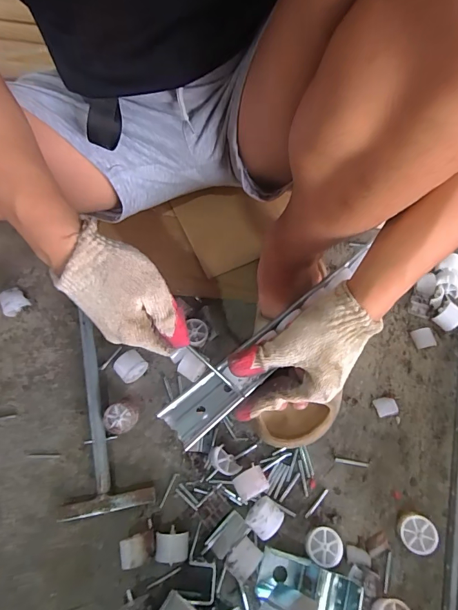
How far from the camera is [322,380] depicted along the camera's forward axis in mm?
342

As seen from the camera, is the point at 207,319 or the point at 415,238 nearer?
the point at 415,238

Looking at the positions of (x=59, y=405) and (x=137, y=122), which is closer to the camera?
(x=137, y=122)

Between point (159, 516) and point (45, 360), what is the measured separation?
235 mm

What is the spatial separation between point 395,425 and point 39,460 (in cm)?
42.1

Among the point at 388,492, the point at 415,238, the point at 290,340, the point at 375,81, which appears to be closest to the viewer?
the point at 375,81

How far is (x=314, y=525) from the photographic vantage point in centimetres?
41.9

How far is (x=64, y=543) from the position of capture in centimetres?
41.3

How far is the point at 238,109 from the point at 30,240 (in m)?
0.222

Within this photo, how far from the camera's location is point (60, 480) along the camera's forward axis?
437 mm

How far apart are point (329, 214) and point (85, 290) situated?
0.218m

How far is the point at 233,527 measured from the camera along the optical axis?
0.415 m

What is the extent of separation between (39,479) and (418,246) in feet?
1.494

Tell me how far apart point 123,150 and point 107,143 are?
1.49 inches

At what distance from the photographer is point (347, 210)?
30.4 centimetres

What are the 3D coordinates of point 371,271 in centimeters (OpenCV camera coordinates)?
(12.1, -2.8, 32.8)

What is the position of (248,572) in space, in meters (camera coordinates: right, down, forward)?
(0.019, 0.261, 0.375)

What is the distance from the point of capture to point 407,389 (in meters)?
0.485

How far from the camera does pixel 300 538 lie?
0.415 meters

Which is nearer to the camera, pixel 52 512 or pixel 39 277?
pixel 52 512

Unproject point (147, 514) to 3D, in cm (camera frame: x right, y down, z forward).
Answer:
(-9.0, 23.1, 42.2)

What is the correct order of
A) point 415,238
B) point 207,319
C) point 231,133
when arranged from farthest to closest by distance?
point 207,319 > point 231,133 > point 415,238

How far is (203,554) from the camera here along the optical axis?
0.402m
